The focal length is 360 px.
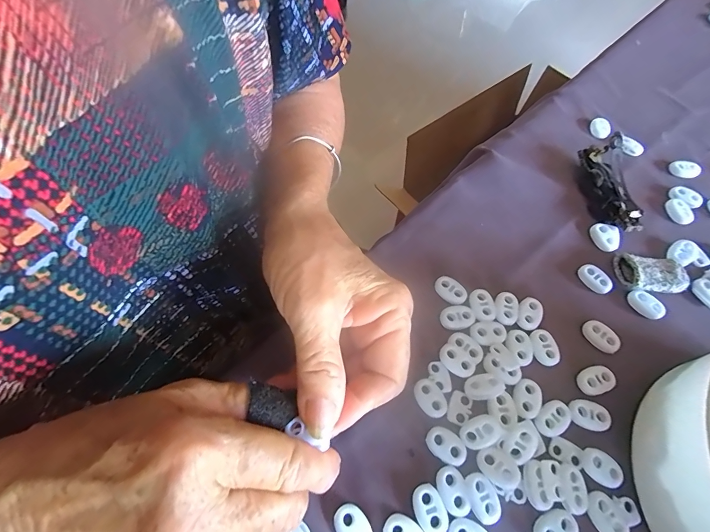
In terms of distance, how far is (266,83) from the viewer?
8.49 inches

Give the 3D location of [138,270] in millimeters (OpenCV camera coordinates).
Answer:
(-112, 3, 187)

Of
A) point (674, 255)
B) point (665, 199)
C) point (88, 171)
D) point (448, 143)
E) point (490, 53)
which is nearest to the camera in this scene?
point (88, 171)

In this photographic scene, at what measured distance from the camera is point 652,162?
1.020 feet

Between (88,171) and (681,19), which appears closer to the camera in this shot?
(88,171)

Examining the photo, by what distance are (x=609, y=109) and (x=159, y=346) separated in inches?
16.75

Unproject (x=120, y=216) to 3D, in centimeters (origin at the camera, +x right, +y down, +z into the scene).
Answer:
(-10.5, -2.2, 16.3)

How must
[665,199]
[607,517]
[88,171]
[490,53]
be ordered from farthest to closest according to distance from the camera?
[490,53], [665,199], [607,517], [88,171]

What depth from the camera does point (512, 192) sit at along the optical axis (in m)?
0.288

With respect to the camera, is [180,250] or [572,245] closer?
[180,250]

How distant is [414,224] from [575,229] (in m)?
0.121

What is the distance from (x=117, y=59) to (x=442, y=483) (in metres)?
0.240

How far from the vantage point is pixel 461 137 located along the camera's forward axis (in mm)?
780

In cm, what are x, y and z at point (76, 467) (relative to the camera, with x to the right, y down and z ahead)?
(-9.7, 7.0, 12.6)

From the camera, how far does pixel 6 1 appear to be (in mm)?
110

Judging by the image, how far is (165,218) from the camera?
0.577 feet

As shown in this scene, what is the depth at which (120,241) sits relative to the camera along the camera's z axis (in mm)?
170

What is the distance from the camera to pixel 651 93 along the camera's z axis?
35.1 centimetres

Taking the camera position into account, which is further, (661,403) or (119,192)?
(661,403)

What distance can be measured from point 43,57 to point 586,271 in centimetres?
30.4

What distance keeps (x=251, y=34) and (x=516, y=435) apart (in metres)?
0.258

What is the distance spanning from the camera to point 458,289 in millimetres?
242

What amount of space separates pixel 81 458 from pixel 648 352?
11.63 inches
